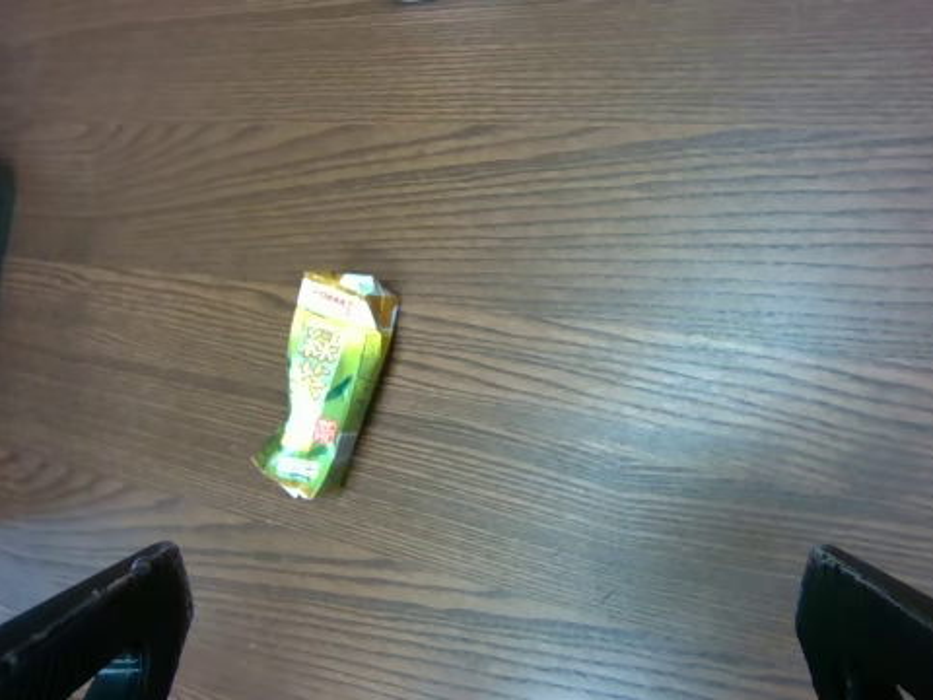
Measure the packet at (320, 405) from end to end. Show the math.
Real span ~ 14.0 cm
Edge pixels: (295, 497), (356, 275)
Span in pixels = sqrt((356 - 295)**2 + (497 - 275)**2) = 230 px
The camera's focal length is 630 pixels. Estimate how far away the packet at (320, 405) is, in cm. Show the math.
Distance = focal length * real span / span in pixels = 630 * 14.0 / 230 = 38.3 cm
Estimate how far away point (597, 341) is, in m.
0.368
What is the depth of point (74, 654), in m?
0.070
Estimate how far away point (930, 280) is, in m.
0.313
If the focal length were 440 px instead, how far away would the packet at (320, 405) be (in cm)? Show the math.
Distance = focal length * real span / span in pixels = 440 * 14.0 / 230 = 26.8 cm
